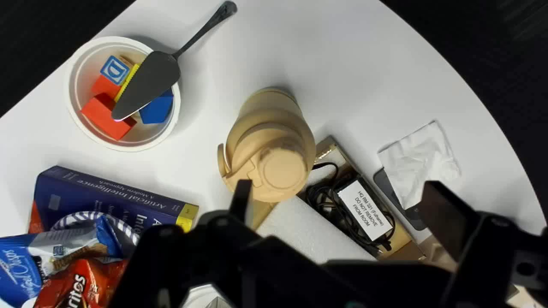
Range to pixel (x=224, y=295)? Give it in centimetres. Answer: 11.0 cm
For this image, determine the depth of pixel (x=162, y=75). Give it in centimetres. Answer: 41.0 cm
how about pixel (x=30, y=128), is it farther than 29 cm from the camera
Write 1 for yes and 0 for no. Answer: 1
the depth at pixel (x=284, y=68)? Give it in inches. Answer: 18.7 in
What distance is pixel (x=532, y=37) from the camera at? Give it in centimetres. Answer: 122.4 cm
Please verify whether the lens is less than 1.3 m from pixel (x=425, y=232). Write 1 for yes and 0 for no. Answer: 1
